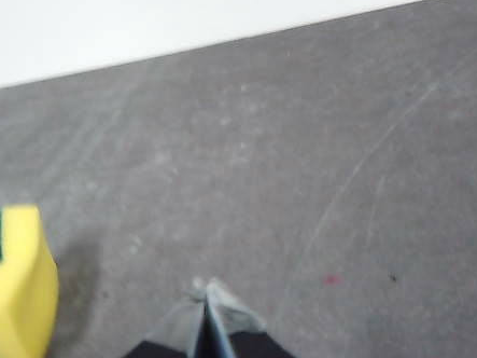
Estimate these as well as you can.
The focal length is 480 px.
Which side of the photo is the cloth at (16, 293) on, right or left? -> left
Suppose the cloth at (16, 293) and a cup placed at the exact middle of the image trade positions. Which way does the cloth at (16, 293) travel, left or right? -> right
